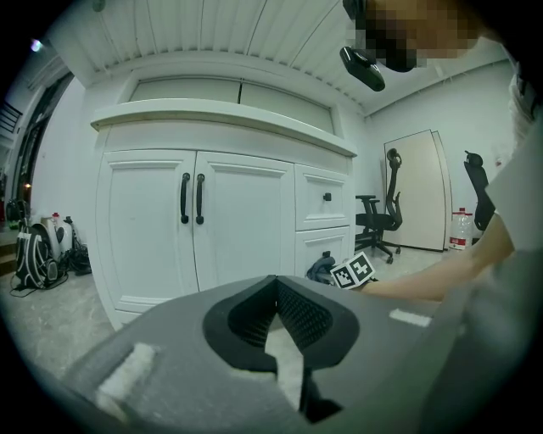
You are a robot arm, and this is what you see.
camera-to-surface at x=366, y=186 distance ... 1983 millimetres.
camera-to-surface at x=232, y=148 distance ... 310 millimetres.
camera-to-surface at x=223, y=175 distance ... 306 millimetres.
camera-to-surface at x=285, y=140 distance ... 375 millimetres.
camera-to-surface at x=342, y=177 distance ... 474 millimetres.
